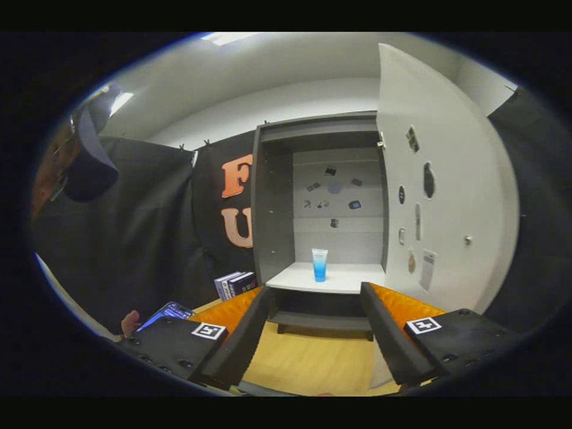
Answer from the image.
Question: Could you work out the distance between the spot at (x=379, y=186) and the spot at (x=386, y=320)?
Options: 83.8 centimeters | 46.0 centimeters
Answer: 83.8 centimeters

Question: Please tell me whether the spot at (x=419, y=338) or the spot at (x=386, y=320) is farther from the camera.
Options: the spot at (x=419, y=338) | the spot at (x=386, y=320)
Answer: the spot at (x=386, y=320)

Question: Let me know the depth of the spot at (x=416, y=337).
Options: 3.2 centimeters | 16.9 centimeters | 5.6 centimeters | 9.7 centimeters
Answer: 5.6 centimeters

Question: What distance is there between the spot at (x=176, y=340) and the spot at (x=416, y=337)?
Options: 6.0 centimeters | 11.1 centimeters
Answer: 11.1 centimeters

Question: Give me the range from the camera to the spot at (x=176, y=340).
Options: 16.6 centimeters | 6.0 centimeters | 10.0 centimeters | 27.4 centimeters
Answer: 6.0 centimeters

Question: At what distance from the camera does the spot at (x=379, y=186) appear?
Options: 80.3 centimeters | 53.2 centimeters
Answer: 80.3 centimeters

